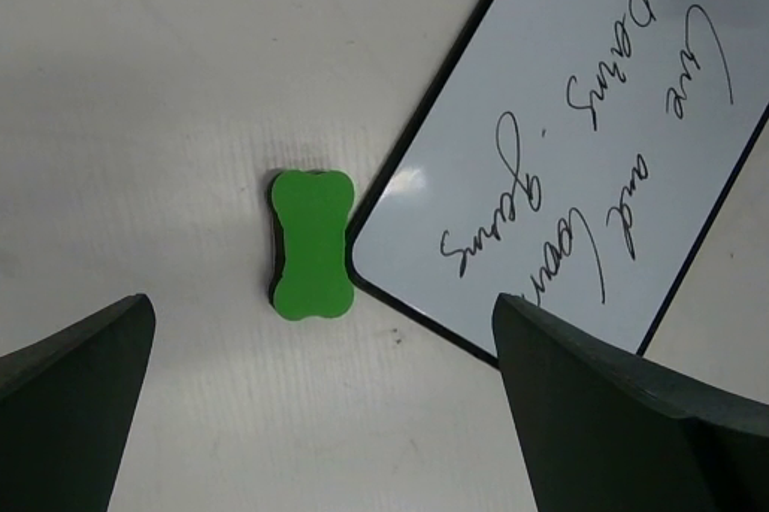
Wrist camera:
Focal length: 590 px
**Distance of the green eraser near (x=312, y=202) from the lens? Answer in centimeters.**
27.9 cm

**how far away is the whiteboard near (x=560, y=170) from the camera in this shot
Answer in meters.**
0.330 m

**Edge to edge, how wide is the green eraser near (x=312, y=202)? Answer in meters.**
0.032 m

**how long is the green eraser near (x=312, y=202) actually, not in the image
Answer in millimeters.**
68 mm

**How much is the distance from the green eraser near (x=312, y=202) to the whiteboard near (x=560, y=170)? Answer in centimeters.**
14.9 cm

